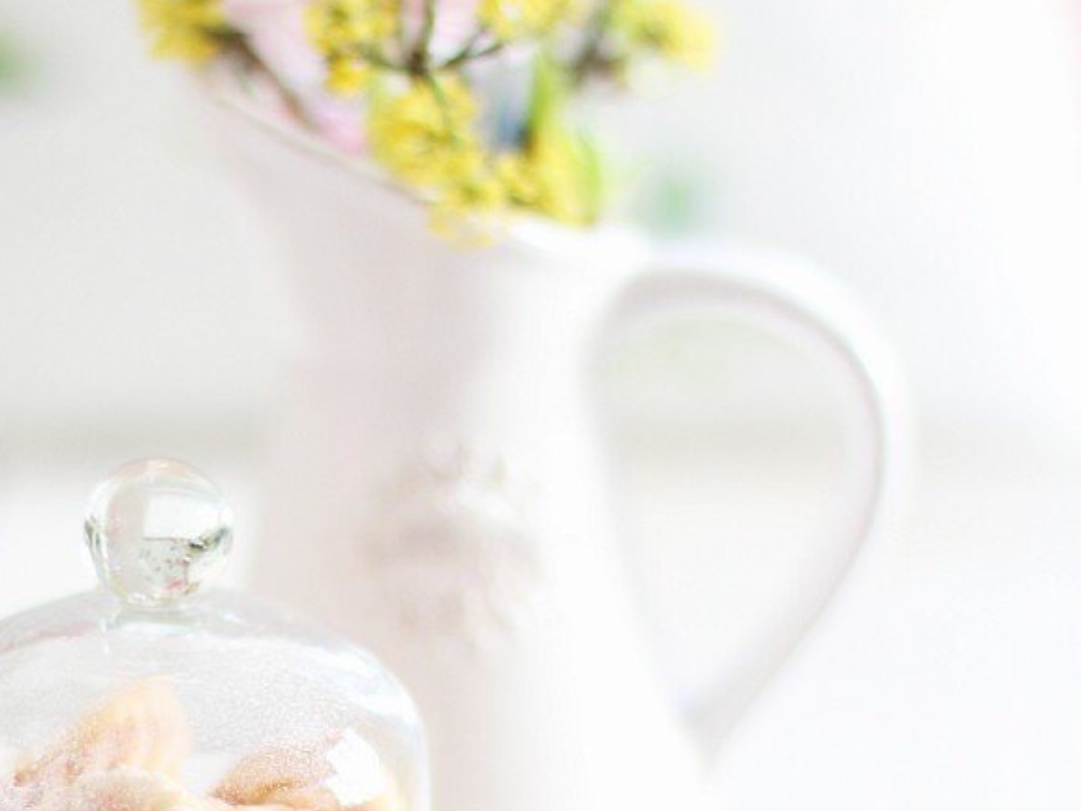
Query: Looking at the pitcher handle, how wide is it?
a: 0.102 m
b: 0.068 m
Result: b
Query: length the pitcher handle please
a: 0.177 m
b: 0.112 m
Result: b
